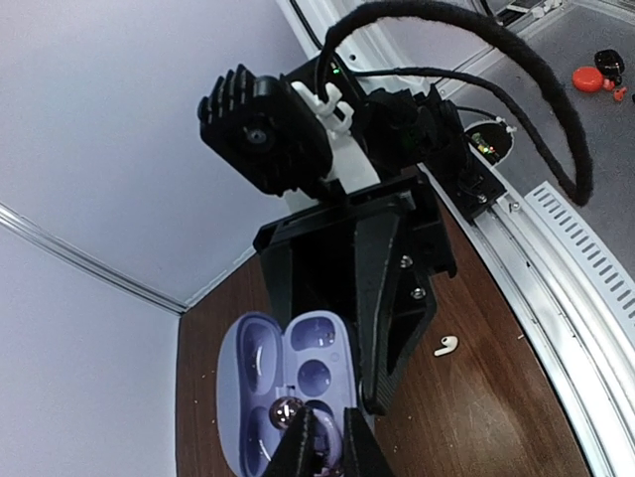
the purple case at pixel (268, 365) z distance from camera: 11.5 centimeters
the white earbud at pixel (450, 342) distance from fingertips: 29.9 centimeters
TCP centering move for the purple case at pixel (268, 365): 2.2 centimeters left, then 0.1 centimeters up
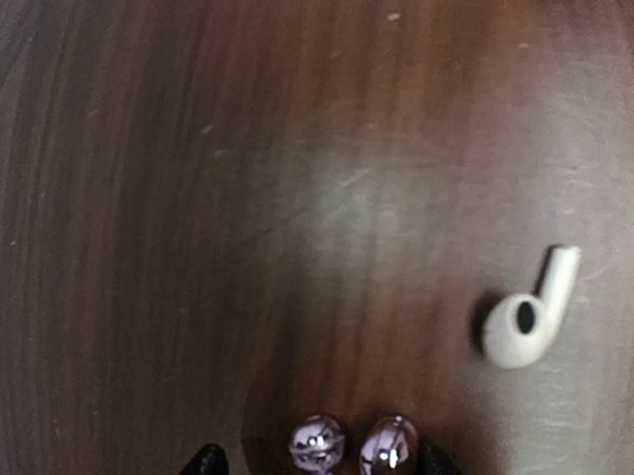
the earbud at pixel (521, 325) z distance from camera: 8.1 centimeters
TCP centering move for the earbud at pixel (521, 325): 4.0 centimeters right, then 3.8 centimeters up
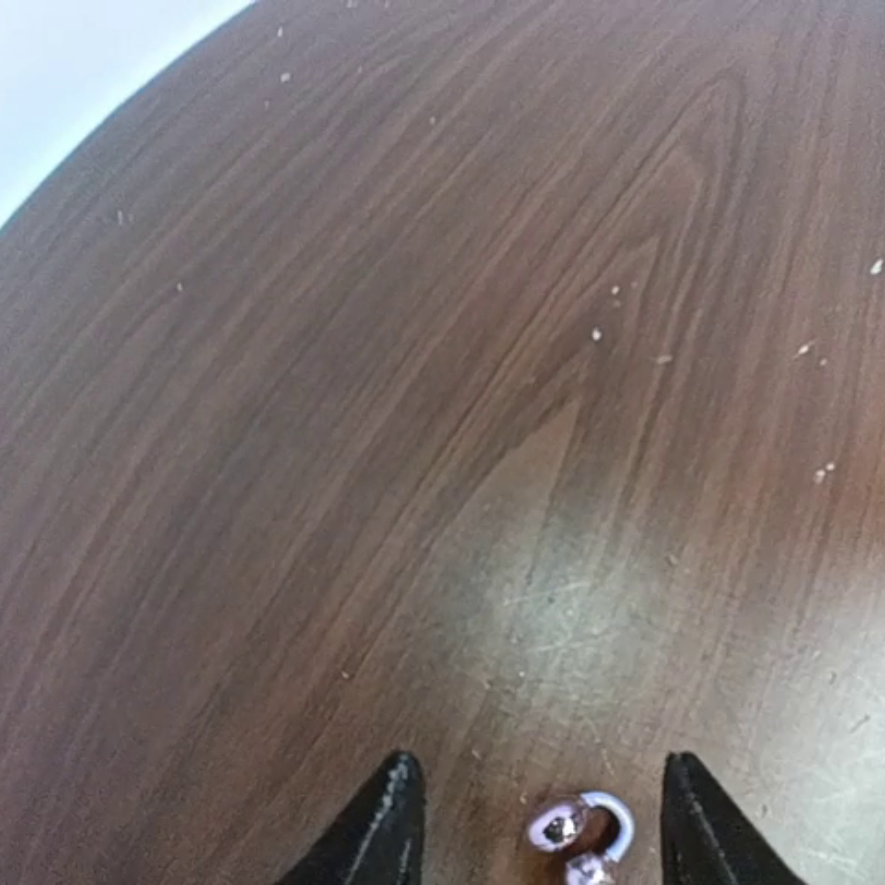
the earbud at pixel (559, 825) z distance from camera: 14.9 centimeters
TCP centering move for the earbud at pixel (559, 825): 0.5 centimeters right, then 6.5 centimeters down
